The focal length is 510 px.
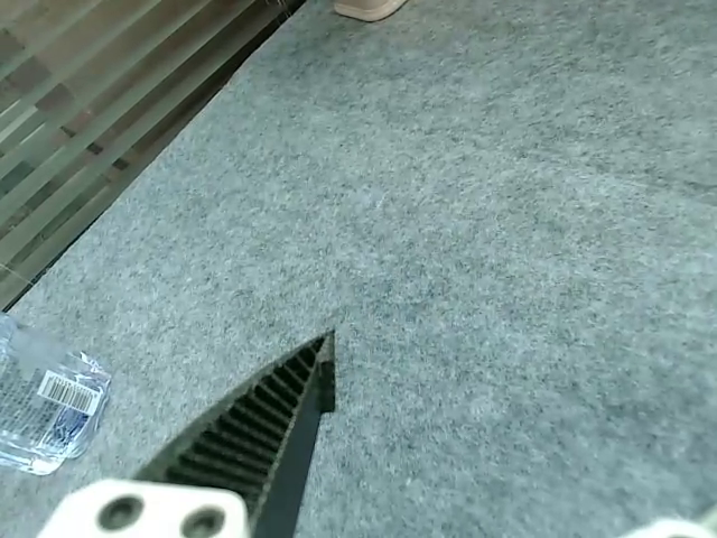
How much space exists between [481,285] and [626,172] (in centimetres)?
7.7

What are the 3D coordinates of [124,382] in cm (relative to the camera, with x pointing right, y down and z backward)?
(-10.8, 5.7, -24.5)

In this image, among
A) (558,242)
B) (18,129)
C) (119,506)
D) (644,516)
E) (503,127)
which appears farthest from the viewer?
(18,129)

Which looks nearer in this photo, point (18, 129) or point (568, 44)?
point (568, 44)

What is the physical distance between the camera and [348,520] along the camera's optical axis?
6.72 inches

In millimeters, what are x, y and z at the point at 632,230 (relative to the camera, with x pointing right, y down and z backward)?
(106, -12, -192)

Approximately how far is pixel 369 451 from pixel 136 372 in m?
0.128

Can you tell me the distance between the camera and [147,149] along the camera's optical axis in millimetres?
418

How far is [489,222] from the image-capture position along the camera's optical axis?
217 mm

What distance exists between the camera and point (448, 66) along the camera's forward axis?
0.291 meters

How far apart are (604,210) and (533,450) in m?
0.099

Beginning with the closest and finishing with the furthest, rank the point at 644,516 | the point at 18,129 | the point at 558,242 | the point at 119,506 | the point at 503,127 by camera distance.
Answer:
1. the point at 119,506
2. the point at 644,516
3. the point at 558,242
4. the point at 503,127
5. the point at 18,129

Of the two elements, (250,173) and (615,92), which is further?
(250,173)

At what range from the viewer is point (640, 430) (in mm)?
153

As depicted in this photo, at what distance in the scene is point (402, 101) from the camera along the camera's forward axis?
0.288 m

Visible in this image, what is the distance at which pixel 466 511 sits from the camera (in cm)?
15.9

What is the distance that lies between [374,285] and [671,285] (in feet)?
0.358

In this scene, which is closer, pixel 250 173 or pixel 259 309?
pixel 259 309

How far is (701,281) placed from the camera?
0.171 meters

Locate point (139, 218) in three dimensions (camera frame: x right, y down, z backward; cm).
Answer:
(-13.2, -2.9, -32.1)

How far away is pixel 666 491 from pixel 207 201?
255 millimetres

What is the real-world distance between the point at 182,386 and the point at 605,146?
0.703ft

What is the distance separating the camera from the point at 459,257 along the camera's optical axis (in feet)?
0.695
